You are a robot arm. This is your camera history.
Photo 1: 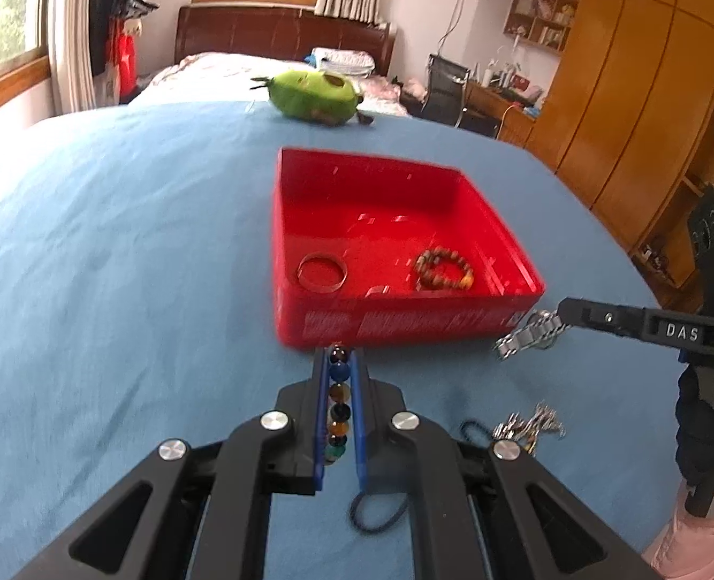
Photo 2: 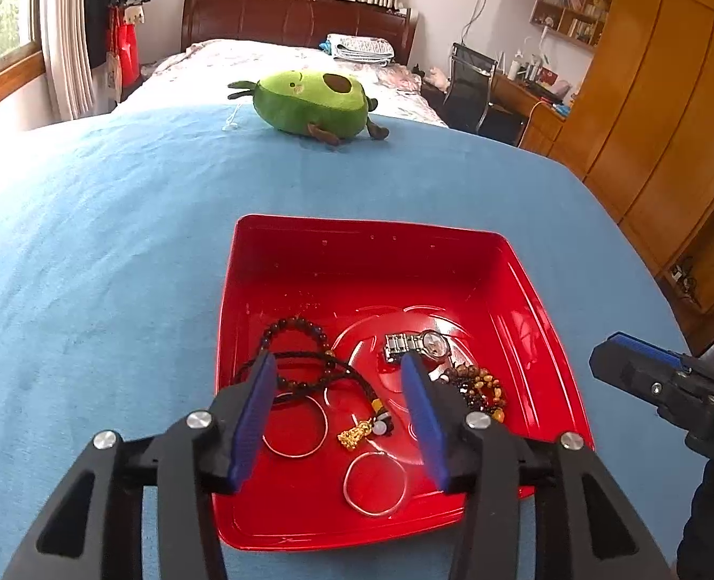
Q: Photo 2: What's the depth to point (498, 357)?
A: 29.7 centimeters
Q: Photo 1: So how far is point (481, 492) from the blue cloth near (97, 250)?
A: 38.4 centimeters
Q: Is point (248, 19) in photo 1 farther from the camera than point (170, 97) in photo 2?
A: yep
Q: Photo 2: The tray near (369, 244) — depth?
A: 28.9 centimeters
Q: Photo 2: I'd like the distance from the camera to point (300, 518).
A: 17.8 centimeters
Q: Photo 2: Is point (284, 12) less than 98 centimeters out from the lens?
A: nope
